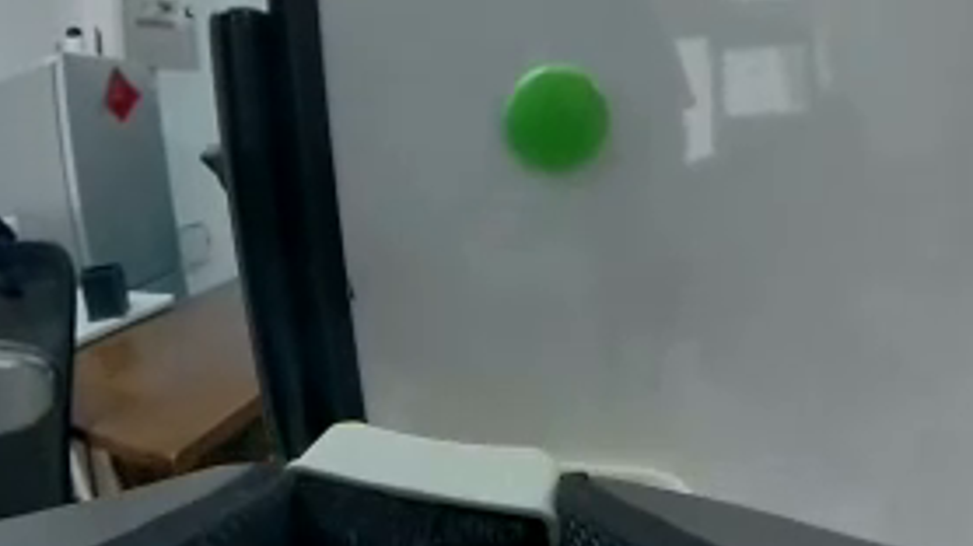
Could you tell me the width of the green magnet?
~36 millimetres
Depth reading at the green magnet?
~170 millimetres
